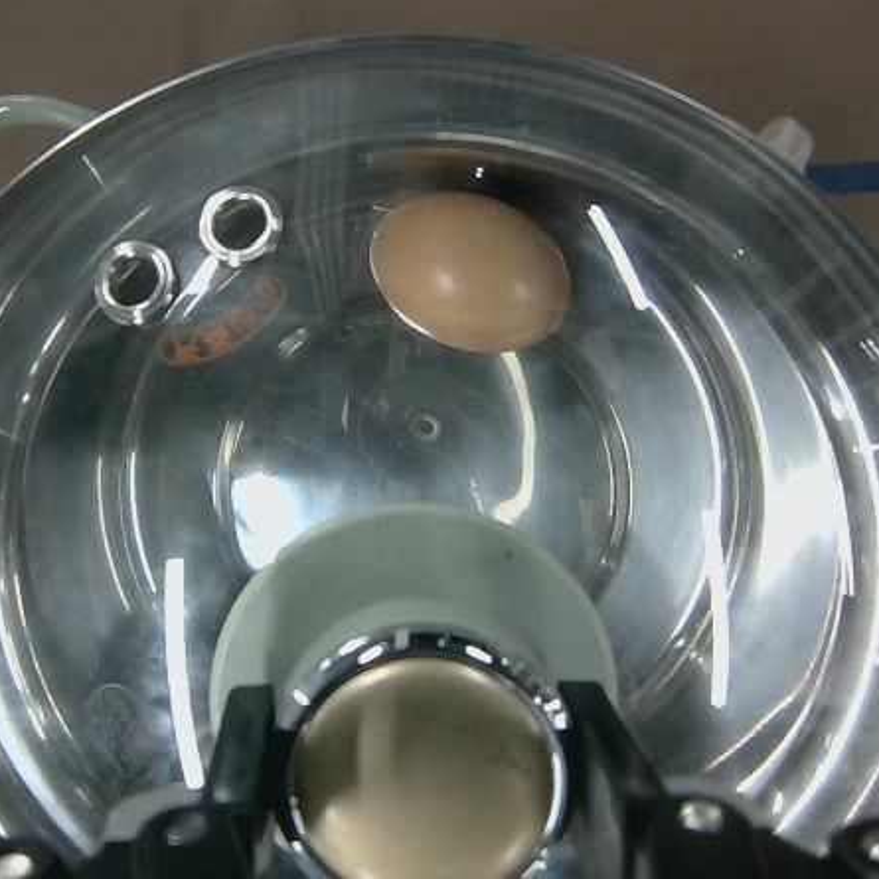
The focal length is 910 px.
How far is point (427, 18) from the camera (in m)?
0.312
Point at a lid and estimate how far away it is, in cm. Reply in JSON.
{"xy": [54, 482], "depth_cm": 23.3}
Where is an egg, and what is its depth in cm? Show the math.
Pixel: (467, 267)
Endpoints: (377, 225), (561, 317)
Span in pixels = sqrt((561 - 377)^2 + (317 - 225)^2) = 206 px
Actual span: about 5.8 cm
Depth = focal length * actual span / span in pixels = 910 * 5.8 / 206 = 25.6 cm
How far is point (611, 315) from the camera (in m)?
0.258
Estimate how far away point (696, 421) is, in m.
0.258
